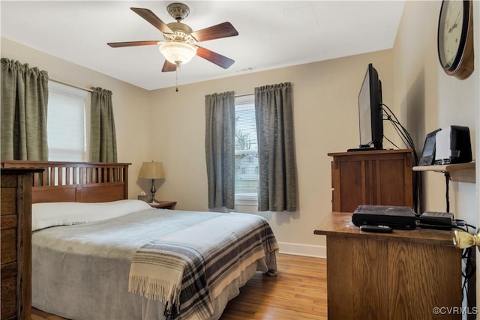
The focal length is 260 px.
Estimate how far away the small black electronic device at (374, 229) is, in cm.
97.6
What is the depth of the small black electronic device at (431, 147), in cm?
131.5
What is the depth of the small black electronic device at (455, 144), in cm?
98.2
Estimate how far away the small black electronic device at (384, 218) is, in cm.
104.9
